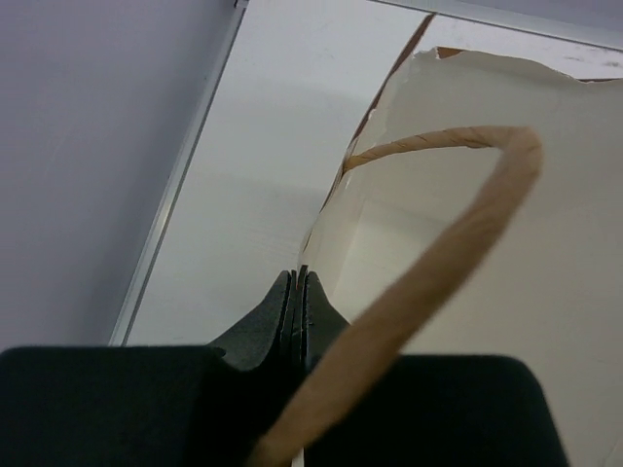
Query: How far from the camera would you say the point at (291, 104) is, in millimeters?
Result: 427 mm
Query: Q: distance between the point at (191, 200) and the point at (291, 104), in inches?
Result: 6.1 in
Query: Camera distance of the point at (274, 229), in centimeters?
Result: 40.3 cm
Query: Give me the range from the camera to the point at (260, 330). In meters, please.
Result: 0.089 m
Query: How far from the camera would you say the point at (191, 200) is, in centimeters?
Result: 41.5 cm
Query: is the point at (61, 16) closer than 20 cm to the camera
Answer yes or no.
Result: No
